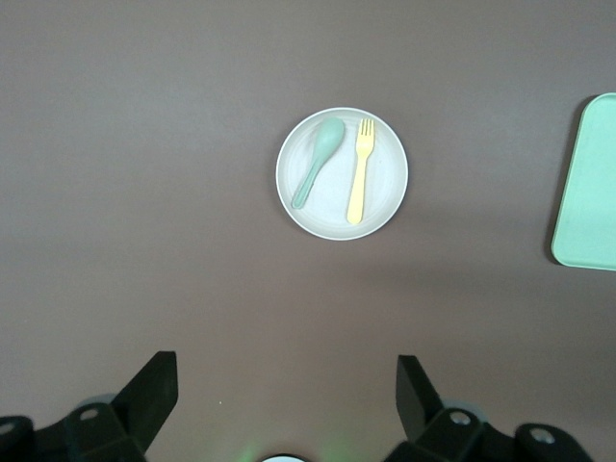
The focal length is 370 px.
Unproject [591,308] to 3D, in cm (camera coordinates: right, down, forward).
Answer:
(46.6, 12.2, 61.4)

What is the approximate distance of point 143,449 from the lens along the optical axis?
0.399ft

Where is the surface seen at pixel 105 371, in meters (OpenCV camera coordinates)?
(-0.370, 0.244, 0.665)

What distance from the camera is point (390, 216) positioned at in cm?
57.4

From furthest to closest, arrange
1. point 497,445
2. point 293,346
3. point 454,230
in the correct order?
point 293,346
point 454,230
point 497,445

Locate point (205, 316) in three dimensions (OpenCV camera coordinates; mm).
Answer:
(-181, 139, 638)

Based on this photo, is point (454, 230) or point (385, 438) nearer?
point (454, 230)

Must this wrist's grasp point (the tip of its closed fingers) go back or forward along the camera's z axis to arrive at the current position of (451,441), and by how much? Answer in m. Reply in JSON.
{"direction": "back", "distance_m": 0.067}

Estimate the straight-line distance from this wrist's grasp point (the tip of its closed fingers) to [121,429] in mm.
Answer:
74

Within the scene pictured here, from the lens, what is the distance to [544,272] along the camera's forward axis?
604 mm

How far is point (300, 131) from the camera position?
56.2 cm

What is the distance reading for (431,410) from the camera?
4.49 inches

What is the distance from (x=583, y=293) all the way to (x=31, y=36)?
95.6 centimetres

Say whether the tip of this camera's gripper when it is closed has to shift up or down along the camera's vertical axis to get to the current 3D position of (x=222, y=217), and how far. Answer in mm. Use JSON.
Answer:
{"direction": "up", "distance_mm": 92}

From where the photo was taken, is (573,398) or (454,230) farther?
(573,398)

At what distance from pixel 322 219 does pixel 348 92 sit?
19.8 centimetres

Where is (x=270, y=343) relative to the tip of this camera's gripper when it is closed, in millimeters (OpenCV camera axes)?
(-59, 124, 480)

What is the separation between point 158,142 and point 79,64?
0.162 m

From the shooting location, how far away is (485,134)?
22.29 inches

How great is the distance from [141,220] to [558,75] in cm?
68.1

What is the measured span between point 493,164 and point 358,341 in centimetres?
36.0

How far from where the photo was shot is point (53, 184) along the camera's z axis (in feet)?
1.971

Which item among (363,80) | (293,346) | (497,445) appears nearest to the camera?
(497,445)

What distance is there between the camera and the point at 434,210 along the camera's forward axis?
59.2cm

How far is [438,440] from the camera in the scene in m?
0.098

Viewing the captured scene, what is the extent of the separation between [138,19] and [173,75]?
9.2 cm

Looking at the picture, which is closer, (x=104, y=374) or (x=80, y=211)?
(x=80, y=211)
